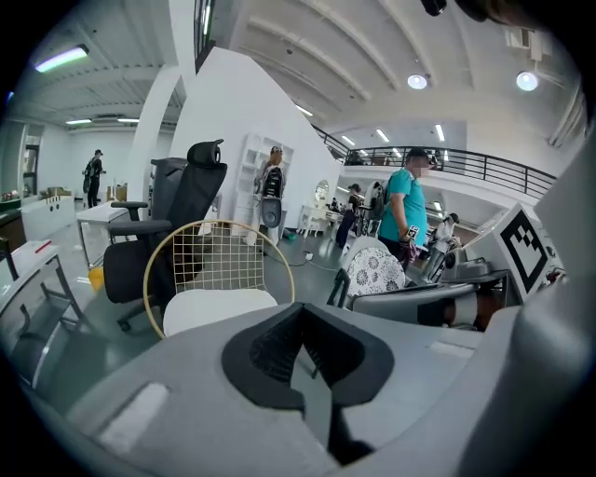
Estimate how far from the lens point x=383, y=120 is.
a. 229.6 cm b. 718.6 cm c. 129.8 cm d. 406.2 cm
d.
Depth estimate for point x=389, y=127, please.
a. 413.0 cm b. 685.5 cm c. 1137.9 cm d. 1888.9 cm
a.
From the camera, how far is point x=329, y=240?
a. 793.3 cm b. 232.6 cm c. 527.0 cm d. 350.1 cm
d.
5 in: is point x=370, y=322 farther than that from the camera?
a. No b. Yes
a.
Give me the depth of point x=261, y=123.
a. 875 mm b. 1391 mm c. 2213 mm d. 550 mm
c.
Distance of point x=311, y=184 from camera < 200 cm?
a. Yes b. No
b.
